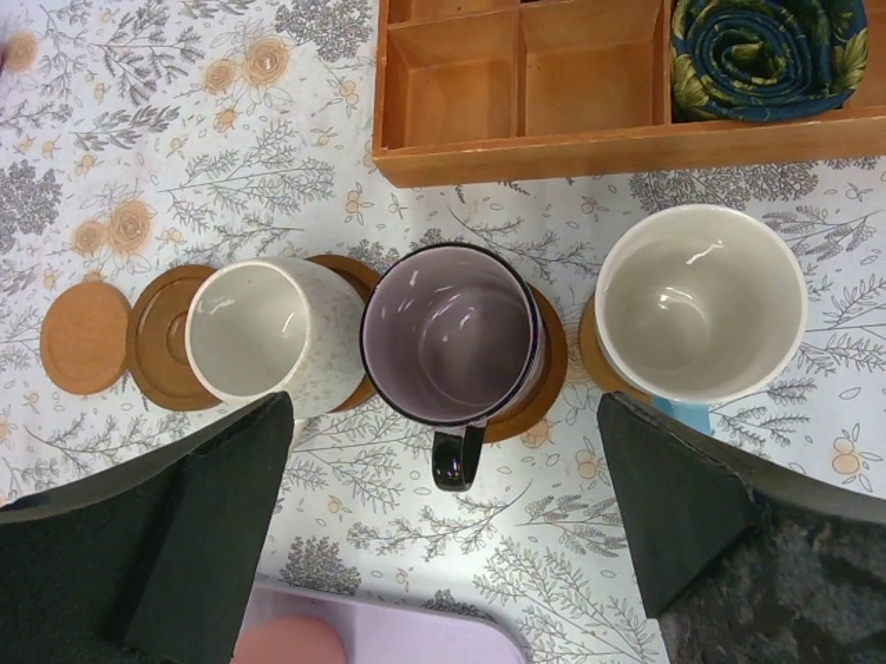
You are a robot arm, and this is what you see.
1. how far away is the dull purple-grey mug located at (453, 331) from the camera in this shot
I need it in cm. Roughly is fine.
35
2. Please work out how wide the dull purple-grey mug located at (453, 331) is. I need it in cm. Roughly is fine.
8
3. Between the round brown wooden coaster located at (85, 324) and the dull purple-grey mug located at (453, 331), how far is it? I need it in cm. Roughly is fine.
30
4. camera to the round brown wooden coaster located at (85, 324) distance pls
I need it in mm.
426
